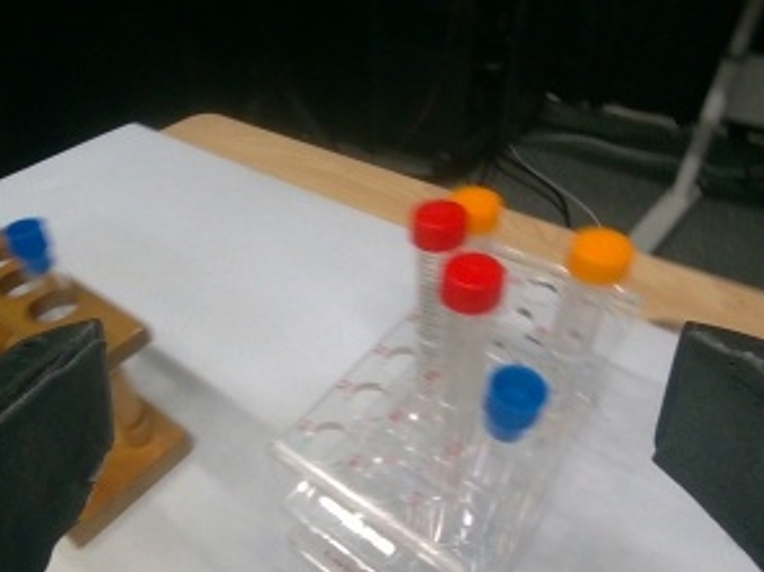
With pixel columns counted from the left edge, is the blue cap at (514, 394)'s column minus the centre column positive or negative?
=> positive
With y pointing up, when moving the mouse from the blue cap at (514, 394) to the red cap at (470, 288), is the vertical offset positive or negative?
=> positive
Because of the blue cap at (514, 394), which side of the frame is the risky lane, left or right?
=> right
